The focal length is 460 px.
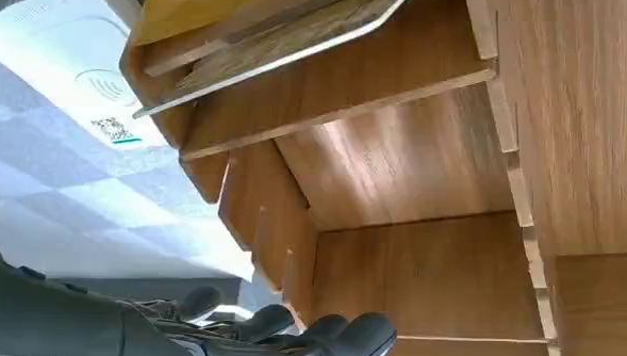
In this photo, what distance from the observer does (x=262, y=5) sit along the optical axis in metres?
0.124

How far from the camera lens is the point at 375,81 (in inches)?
4.92

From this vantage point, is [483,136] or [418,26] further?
[483,136]

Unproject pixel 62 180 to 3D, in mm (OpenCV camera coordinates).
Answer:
(-1288, 11, 2247)

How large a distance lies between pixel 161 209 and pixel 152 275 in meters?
1.353

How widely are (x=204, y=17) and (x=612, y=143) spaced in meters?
0.136

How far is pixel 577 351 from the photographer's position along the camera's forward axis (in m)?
0.175

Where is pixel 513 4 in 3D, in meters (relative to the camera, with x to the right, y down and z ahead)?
(0.056, -0.049, 0.140)

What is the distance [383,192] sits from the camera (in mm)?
203

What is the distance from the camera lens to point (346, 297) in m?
0.204

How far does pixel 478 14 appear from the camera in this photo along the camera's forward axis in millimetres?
105

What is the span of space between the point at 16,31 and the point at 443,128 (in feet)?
0.585

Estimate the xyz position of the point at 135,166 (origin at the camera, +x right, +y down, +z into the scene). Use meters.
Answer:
(-0.817, -0.051, 2.052)

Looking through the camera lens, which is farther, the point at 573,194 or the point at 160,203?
the point at 160,203

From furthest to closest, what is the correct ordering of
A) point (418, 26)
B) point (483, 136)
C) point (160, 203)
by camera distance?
point (160, 203)
point (483, 136)
point (418, 26)

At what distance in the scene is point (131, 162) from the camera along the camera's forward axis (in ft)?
6.619

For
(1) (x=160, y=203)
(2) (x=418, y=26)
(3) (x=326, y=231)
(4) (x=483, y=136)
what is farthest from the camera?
(1) (x=160, y=203)

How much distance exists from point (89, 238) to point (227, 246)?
98.7 centimetres

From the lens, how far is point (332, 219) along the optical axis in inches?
8.77

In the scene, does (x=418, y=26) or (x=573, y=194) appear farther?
(x=573, y=194)

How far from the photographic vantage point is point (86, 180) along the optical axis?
7.271 feet

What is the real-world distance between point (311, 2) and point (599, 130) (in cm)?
10.6

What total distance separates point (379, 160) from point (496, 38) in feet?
0.286
